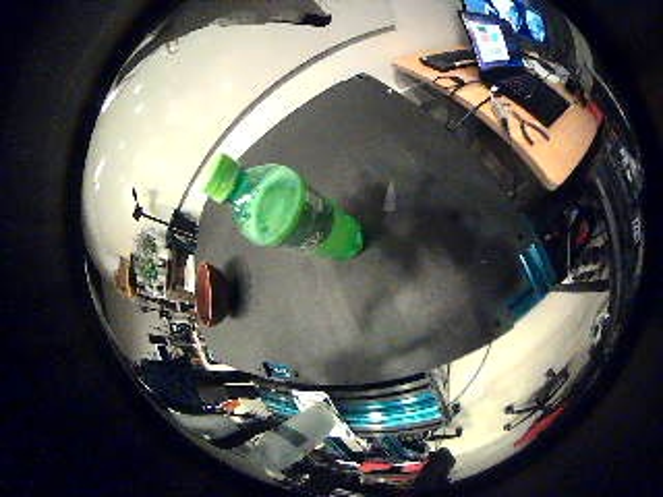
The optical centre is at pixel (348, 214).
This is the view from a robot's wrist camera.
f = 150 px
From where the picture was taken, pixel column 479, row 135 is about 586 mm away.
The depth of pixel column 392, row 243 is 240 mm.
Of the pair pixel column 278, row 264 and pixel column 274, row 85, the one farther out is pixel column 274, row 85.
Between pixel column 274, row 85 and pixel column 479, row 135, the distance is 954 mm.
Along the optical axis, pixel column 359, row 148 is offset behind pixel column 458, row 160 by 101 mm.
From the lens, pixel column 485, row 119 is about 279 mm away.
